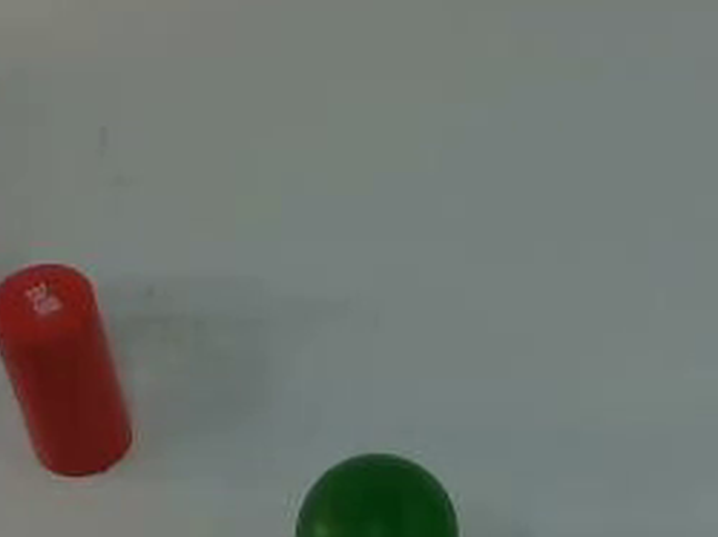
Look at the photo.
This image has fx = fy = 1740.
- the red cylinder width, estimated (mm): 27
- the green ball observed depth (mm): 449
